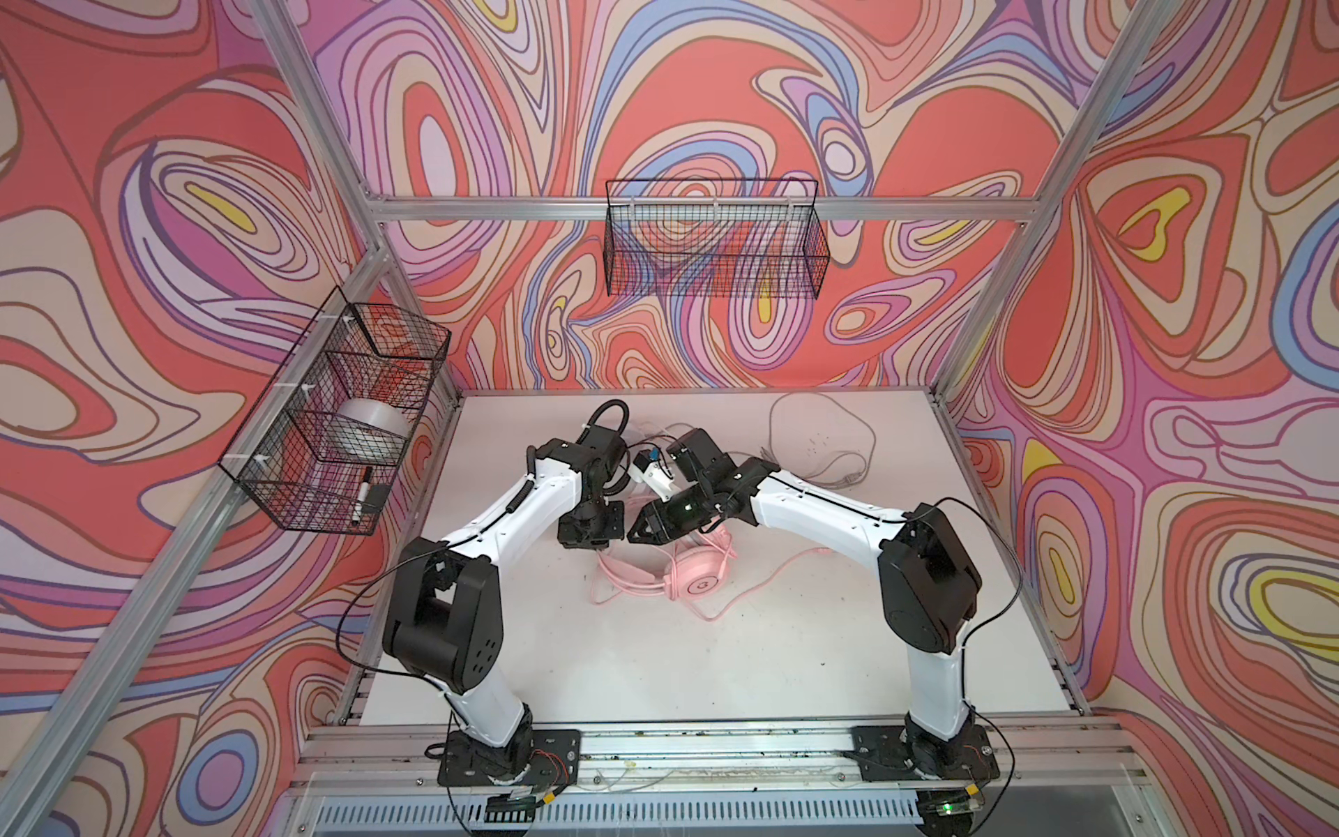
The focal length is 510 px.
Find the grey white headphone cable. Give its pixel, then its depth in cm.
(874, 446), 114.1 cm
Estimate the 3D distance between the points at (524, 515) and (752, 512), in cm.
28.1
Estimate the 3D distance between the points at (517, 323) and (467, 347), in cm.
14.1
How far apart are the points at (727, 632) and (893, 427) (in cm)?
63.4
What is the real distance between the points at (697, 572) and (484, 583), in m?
0.391
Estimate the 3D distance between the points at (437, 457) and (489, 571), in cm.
80.1
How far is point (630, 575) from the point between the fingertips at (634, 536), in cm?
6.7
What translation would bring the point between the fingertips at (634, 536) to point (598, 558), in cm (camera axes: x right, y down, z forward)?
-5.6, 3.1, -2.0
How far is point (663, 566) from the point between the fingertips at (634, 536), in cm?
7.3
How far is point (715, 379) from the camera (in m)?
1.267
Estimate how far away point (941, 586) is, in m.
0.526
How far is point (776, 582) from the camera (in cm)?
94.1
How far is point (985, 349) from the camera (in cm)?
113.1
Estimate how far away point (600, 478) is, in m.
0.669
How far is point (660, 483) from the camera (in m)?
0.802
